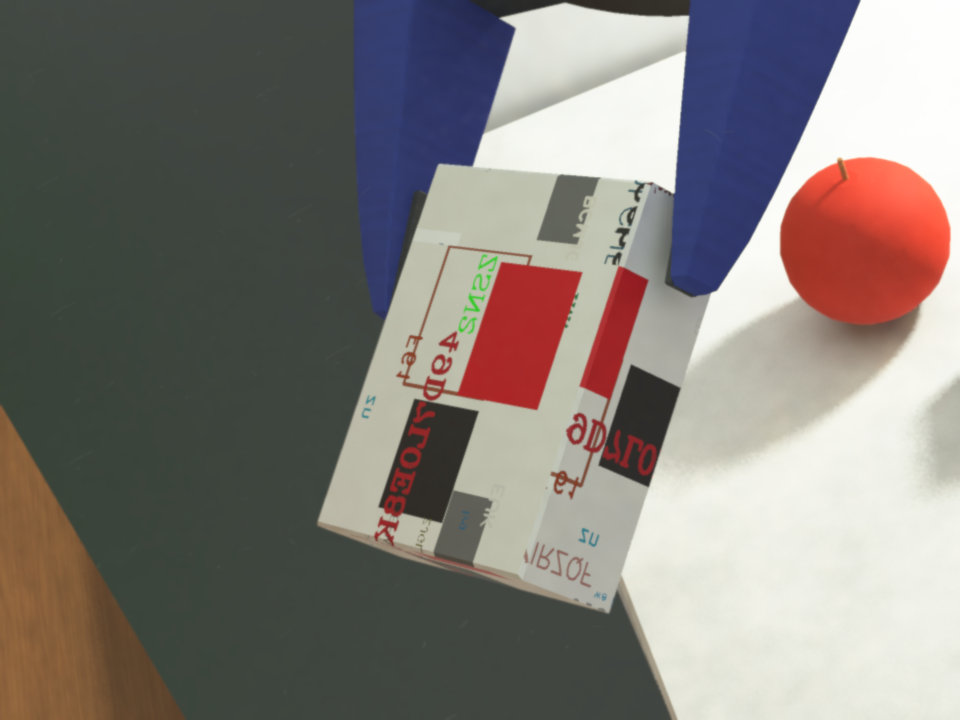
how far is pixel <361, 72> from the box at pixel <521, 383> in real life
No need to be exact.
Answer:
105 mm
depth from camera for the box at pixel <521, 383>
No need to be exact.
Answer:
506 mm
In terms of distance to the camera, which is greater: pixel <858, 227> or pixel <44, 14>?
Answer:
pixel <44, 14>
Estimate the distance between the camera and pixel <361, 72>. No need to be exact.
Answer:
577 mm
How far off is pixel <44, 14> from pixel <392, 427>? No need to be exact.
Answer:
3327 mm
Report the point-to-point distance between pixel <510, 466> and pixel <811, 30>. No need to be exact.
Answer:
103 mm
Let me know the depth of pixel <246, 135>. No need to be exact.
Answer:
3294 mm
